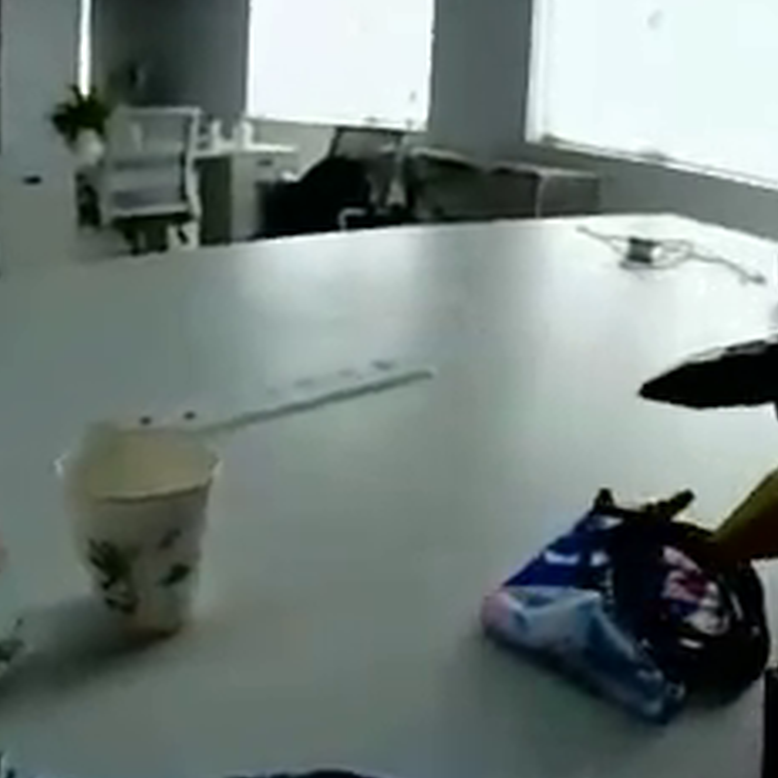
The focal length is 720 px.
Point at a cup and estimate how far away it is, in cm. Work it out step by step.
Location: (143, 527)
Edges: (70, 517), (200, 538)
Apparent size = sqrt((200 - 70)^2 + (538 - 517)^2) = 132 px
Actual size: about 5.8 cm
Depth = focal length * actual size / apparent size = 720 * 5.8 / 132 = 31.6 cm
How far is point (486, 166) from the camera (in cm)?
264.0
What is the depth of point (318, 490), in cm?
45.3
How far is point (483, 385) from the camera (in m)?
0.627
